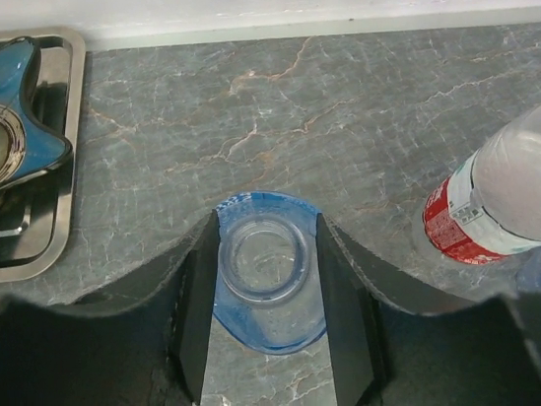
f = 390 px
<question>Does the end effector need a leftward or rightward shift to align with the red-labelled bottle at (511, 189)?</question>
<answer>right</answer>
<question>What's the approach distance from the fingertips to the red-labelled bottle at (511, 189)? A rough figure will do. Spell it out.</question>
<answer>three centimetres</answer>
